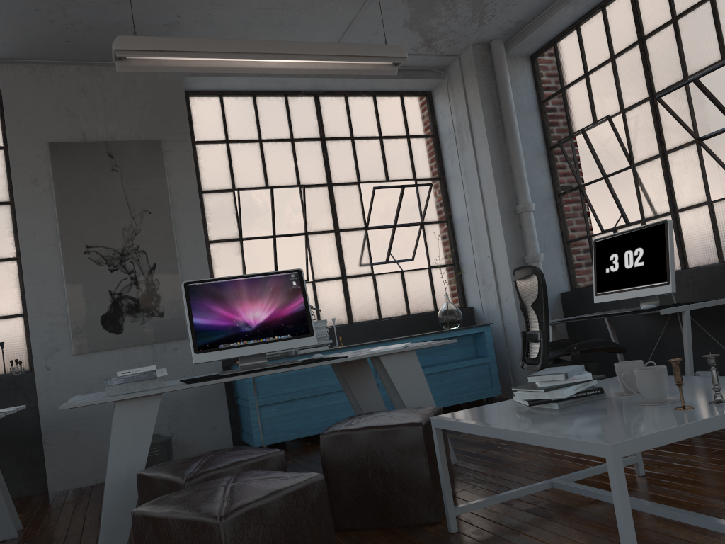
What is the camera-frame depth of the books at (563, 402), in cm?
231.4
